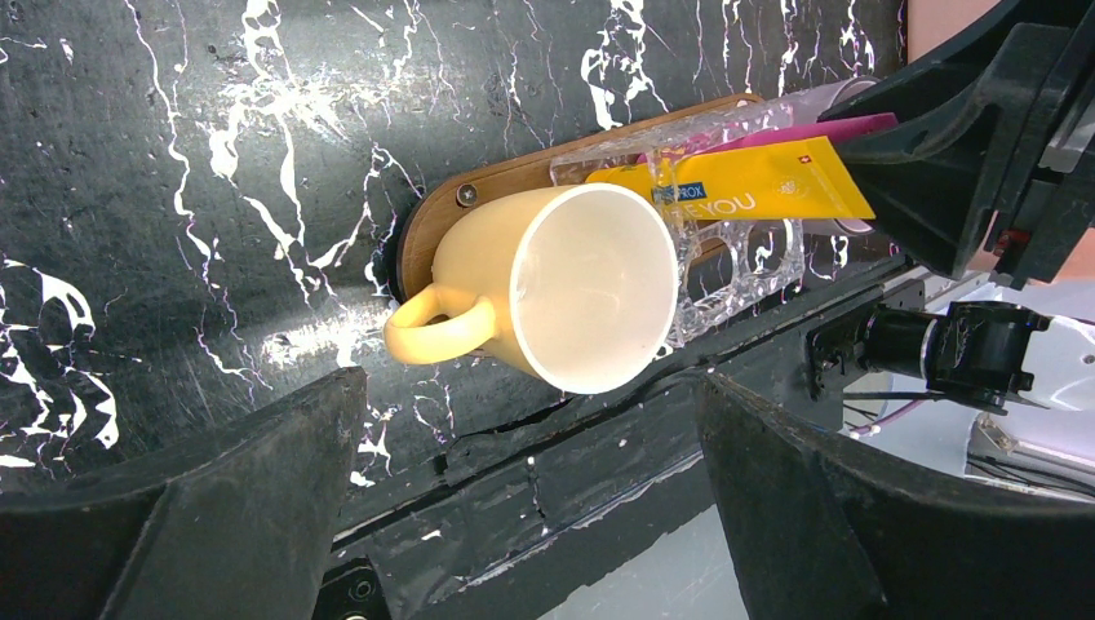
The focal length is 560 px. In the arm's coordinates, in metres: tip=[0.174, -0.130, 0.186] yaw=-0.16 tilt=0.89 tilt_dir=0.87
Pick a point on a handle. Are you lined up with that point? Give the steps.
Handle: pixel (420, 342)
Spot straight below the gripper: (449, 348)
Gap right in the picture ≈ -0.009 m
Gap up in the picture ≈ 0.002 m
Picture right, in the arm's axes = (cos(yaw), sin(yaw)) = (cos(-0.16), sin(-0.16)) = (0.987, -0.159)
Picture up, in the arm's axes = (-sin(yaw), cos(yaw)) = (0.159, 0.987)
Move = gap right × picture right + gap up × picture up = -0.009 × (0.987, -0.159) + 0.002 × (0.159, 0.987) = (-0.009, 0.003) m
Goal = tip + move = (0.174, -0.130) + (-0.009, 0.003) = (0.165, -0.127) m
Length of the move = √((-0.009)² + 0.003²) = 0.009 m
Lined up (within 0.02 m)? 0.009 < 0.02, so yes
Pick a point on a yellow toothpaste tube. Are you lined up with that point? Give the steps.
Yellow toothpaste tube: pixel (774, 181)
Spot straight below the gripper: (449, 348)
Gap right in the picture ≈ 0.122 m
Gap up in the picture ≈ 0.059 m
Picture right, in the arm's axes = (cos(yaw), sin(yaw)) = (cos(-0.16), sin(-0.16)) = (0.987, -0.159)
Picture up, in the arm's axes = (-sin(yaw), cos(yaw)) = (0.159, 0.987)
Move = gap right × picture right + gap up × picture up = 0.122 × (0.987, -0.159) + 0.059 × (0.159, 0.987) = (0.130, 0.039) m
Goal = tip + move = (0.174, -0.130) + (0.130, 0.039) = (0.304, -0.091) m
Length of the move = √(0.130² + 0.039²) = 0.136 m
Lined up (within 0.02 m)? 0.136 ≥ 0.02, so no
